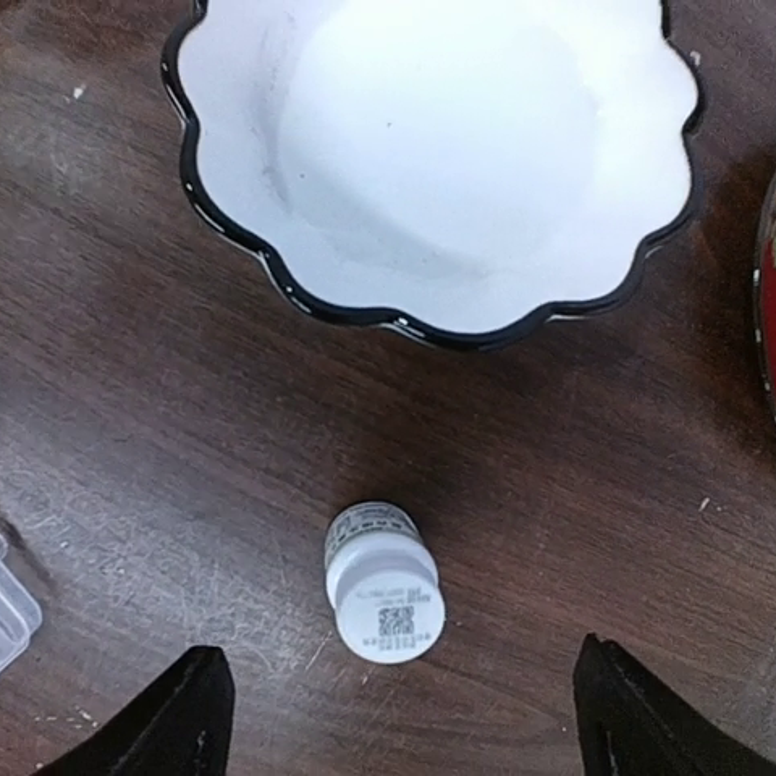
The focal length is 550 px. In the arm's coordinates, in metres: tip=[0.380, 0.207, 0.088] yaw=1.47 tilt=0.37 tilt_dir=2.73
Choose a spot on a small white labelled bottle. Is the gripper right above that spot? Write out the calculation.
Small white labelled bottle: pixel (380, 569)
Going straight down, the gripper lands at: (389, 615)
Error right in the picture ≈ -0.001 m
Error up in the picture ≈ 0.011 m
Picture right, in the arm's axes = (cos(yaw), sin(yaw)) = (cos(1.47), sin(1.47)) = (0.101, 0.995)
Picture up, in the arm's axes = (-sin(yaw), cos(yaw)) = (-0.995, 0.101)
Move = error right × picture right + error up × picture up = -0.001 × (0.101, 0.995) + 0.011 × (-0.995, 0.101) = (-0.011, 0.000) m
Goal = tip + move = (0.380, 0.207) + (-0.011, 0.000) = (0.369, 0.207) m
Distance to move = √((-0.011)² + 0.000²) = 0.011 m
Lined up (within 0.02 m)? 0.011 < 0.02, so yes
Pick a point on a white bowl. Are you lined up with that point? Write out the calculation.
White bowl: pixel (445, 170)
Going straight down, the gripper lands at: (389, 615)
Error right in the picture ≈ 0.023 m
Error up in the picture ≈ 0.113 m
Picture right, in the arm's axes = (cos(yaw), sin(yaw)) = (cos(1.47), sin(1.47)) = (0.101, 0.995)
Picture up, in the arm's axes = (-sin(yaw), cos(yaw)) = (-0.995, 0.101)
Move = error right × picture right + error up × picture up = 0.023 × (0.101, 0.995) + 0.113 × (-0.995, 0.101) = (-0.110, 0.034) m
Goal = tip + move = (0.380, 0.207) + (-0.110, 0.034) = (0.270, 0.241) m
Distance to move = √((-0.110)² + 0.034²) = 0.115 m
Lined up (within 0.02 m)? 0.115 ≥ 0.02, so no
